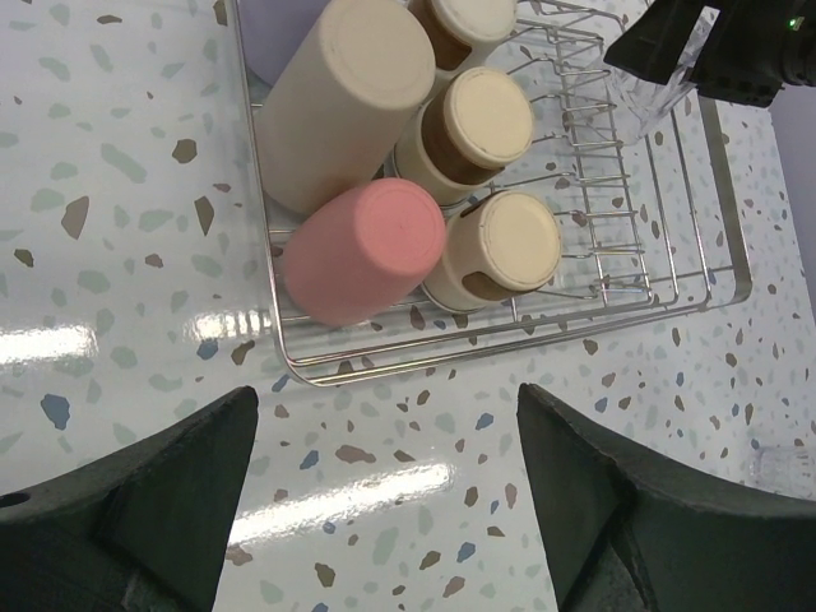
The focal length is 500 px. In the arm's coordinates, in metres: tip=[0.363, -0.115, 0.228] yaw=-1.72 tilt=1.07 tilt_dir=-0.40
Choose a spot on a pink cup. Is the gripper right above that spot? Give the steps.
Pink cup: pixel (364, 251)
Spot straight below the gripper: (267, 393)
Gap right in the image ≈ 0.020 m
Gap up in the image ≈ 0.068 m
Image right, in the arm's axes = (cos(yaw), sin(yaw)) = (cos(-1.72), sin(-1.72)) = (-0.149, -0.989)
Image up, in the arm's axes = (-sin(yaw), cos(yaw)) = (0.989, -0.149)
Move = gap right × image right + gap up × image up = 0.020 × (-0.149, -0.989) + 0.068 × (0.989, -0.149) = (0.064, -0.030) m
Target = tip + move = (0.363, -0.115) + (0.064, -0.030) = (0.427, -0.145) m
Length of the move = √(0.064² + (-0.030)²) = 0.071 m
Lined up (within 0.02 m)? 0.071 ≥ 0.02, so no
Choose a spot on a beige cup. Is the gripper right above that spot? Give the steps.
Beige cup: pixel (502, 251)
Spot straight below the gripper: (267, 393)
Gap right in the image ≈ 0.115 m
Gap up in the image ≈ 0.086 m
Image right, in the arm's axes = (cos(yaw), sin(yaw)) = (cos(-1.72), sin(-1.72)) = (-0.149, -0.989)
Image up, in the arm's axes = (-sin(yaw), cos(yaw)) = (0.989, -0.149)
Move = gap right × image right + gap up × image up = 0.115 × (-0.149, -0.989) + 0.086 × (0.989, -0.149) = (0.068, -0.127) m
Target = tip + move = (0.363, -0.115) + (0.068, -0.127) = (0.431, -0.242) m
Length of the move = √(0.068² + (-0.127)²) = 0.144 m
Lined up (within 0.02 m)? 0.144 ≥ 0.02, so no
